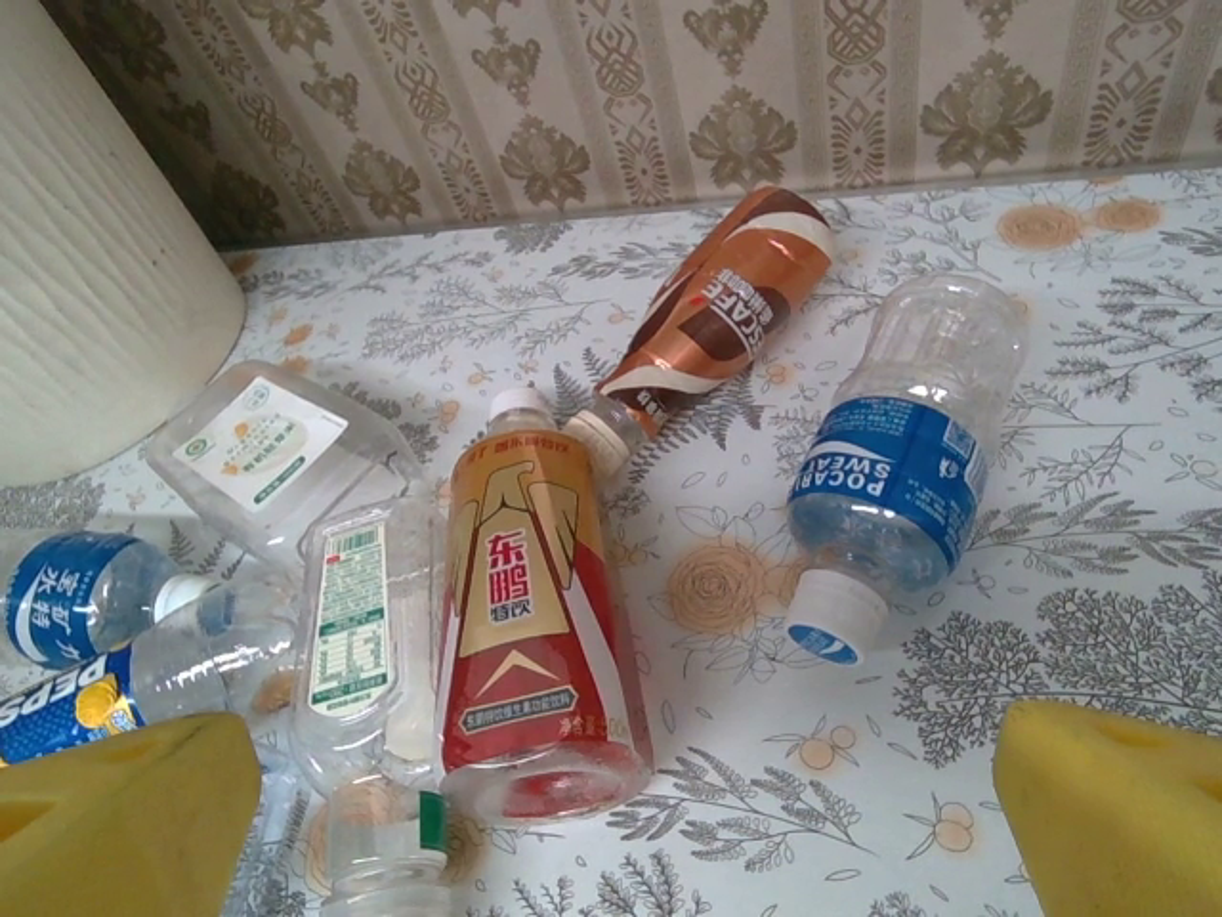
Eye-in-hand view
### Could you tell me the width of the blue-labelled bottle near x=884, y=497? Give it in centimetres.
Around 5.9 centimeters.

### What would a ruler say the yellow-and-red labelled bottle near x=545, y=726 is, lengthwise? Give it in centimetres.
Around 17.9 centimeters.

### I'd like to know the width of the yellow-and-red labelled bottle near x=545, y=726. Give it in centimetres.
Around 6.2 centimeters.

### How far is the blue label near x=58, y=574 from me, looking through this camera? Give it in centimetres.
Around 33.2 centimeters.

